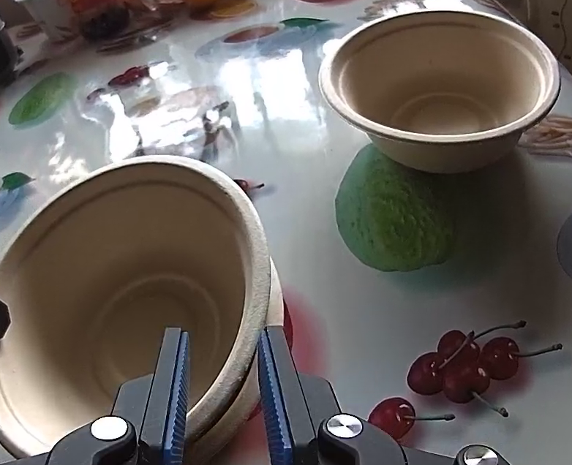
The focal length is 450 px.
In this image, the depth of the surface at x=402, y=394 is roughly 171mm.
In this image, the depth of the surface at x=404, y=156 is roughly 211mm.
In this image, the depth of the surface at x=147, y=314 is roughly 194mm.
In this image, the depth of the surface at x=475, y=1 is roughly 336mm.
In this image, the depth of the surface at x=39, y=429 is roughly 139mm.
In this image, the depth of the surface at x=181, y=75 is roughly 362mm.
